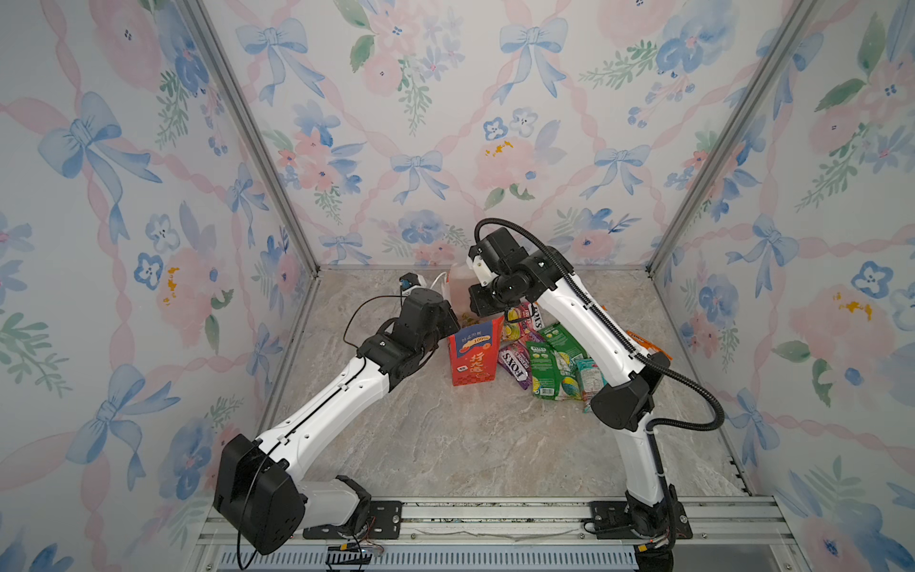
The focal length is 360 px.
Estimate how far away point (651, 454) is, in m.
0.61
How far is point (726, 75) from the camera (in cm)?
81.7
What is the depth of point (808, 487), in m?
0.70
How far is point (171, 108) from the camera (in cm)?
66.1
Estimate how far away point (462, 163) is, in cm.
98.6
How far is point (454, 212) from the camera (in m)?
1.11
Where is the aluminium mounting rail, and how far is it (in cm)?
(768, 544), 73.1 cm
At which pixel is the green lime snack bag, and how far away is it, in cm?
(544, 371), 93.5 cm
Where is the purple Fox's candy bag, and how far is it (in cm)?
(516, 359), 96.9 cm
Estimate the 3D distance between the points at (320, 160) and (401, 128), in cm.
24.3
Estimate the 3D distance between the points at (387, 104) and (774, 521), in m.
1.29
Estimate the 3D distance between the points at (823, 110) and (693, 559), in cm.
91.9
